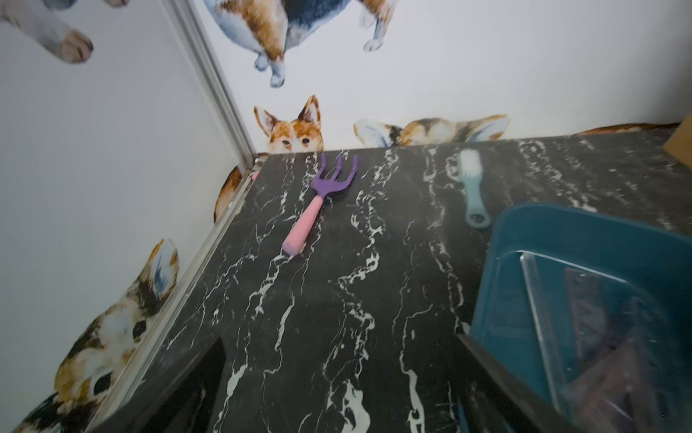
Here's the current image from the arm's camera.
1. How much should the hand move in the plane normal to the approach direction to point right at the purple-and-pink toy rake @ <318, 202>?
left by 3.1 centimetres; down by 7.7 centimetres
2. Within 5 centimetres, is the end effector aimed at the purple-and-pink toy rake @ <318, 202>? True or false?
false
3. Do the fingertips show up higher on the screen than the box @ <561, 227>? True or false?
false
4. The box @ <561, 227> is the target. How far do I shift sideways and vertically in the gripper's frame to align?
right by 23.1 centimetres; down by 3.8 centimetres
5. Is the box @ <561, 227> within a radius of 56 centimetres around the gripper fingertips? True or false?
true
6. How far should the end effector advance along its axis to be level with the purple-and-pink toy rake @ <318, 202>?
29.4 centimetres
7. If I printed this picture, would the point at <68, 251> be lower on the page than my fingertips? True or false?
false
